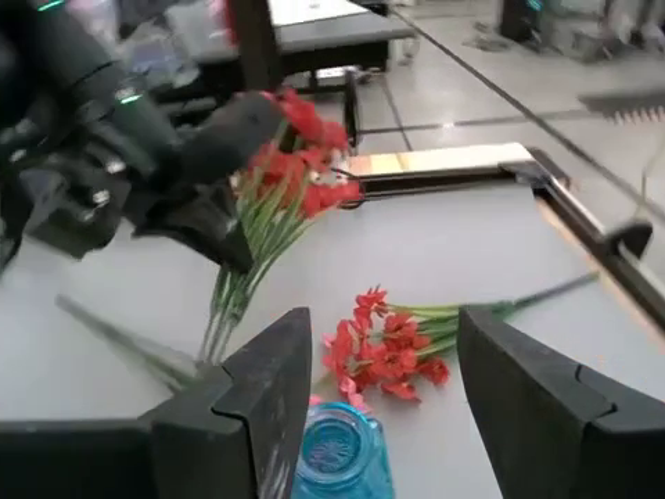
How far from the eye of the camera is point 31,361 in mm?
444

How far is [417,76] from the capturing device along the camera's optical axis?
13.180 feet

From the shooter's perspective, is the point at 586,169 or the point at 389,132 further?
the point at 389,132

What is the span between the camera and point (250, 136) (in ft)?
0.77

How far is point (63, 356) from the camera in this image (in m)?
0.45

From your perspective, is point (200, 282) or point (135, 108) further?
point (200, 282)

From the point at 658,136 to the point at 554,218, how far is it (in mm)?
3069

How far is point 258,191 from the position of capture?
309 mm

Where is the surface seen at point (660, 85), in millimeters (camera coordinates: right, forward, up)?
(2737, 3650, 1372)

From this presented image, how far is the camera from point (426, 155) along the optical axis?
741 millimetres

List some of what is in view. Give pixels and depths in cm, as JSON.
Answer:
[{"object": "blue vase", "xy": [340, 447], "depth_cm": 22.9}]

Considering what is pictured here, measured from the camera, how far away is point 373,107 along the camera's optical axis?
343.4 centimetres

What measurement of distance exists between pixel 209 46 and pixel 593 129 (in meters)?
3.01

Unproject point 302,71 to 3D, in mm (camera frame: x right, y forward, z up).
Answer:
(-62, 944, 374)

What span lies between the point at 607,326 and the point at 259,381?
1.555ft

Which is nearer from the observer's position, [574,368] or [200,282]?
[574,368]

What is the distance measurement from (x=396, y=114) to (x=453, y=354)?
310.6 cm

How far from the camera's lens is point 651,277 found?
0.48m
